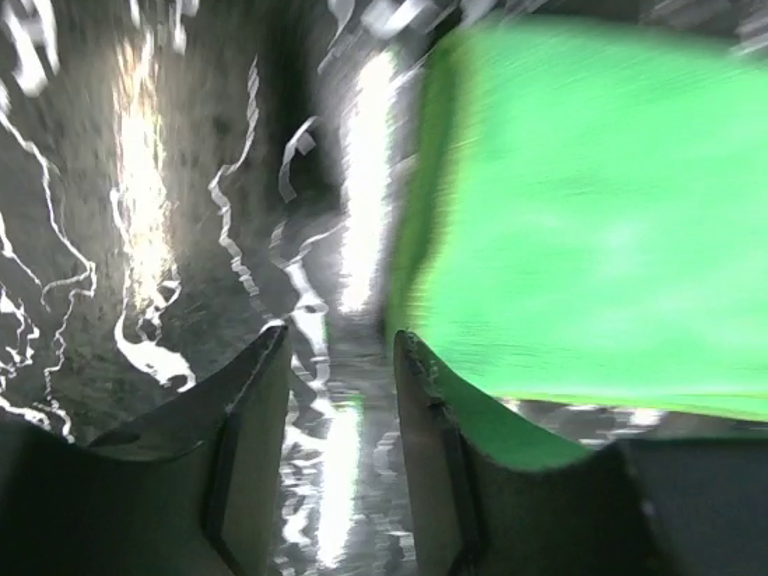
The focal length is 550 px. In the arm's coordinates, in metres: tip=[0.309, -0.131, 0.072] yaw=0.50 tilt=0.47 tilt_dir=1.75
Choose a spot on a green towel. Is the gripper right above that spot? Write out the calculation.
Green towel: pixel (593, 253)
Going straight down, the gripper lands at: (318, 263)
Gap right in the image ≈ 0.105 m
Gap up in the image ≈ 0.002 m
Image right, in the arm's axes = (cos(yaw), sin(yaw)) = (cos(0.50), sin(0.50)) = (0.878, 0.479)
Image up, in the arm's axes = (-sin(yaw), cos(yaw)) = (-0.479, 0.878)
Move = gap right * image right + gap up * image up = 0.105 * (0.878, 0.479) + 0.002 * (-0.479, 0.878) = (0.091, 0.052) m
Goal = tip + move = (0.309, -0.131) + (0.091, 0.052) = (0.400, -0.079) m
Distance to move = sqrt(0.091^2 + 0.052^2) = 0.105 m
Lined up (within 0.02 m)? 0.105 >= 0.02, so no
